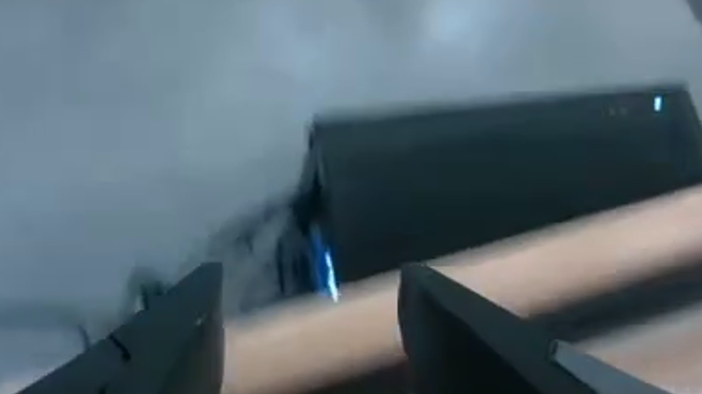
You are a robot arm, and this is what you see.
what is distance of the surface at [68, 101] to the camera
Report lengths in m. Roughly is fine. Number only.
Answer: 0.98
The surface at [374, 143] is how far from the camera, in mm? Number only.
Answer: 619
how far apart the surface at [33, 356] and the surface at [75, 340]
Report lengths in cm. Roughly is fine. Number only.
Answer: 7
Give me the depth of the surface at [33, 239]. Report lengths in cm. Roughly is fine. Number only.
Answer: 90
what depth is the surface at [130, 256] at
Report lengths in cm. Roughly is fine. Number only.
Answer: 92
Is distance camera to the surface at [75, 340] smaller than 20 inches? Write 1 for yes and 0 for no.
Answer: 0
